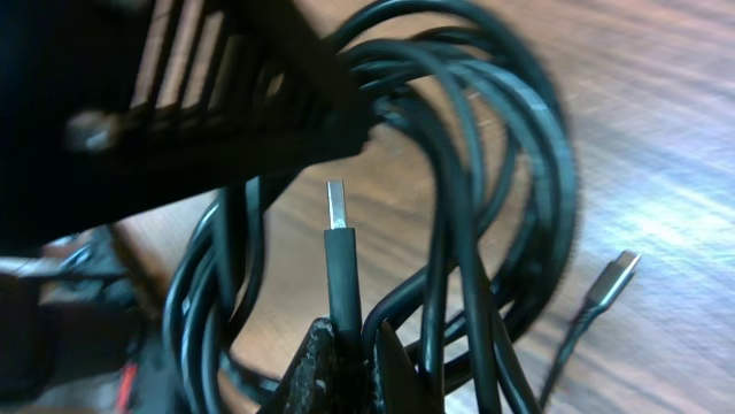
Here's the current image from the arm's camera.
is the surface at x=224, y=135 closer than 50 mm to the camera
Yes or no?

No

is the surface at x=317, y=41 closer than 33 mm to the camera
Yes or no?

No

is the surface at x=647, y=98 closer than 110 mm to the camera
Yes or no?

No

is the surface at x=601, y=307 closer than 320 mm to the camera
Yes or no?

Yes

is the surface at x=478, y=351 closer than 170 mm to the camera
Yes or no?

Yes

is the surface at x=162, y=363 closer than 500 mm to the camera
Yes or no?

Yes

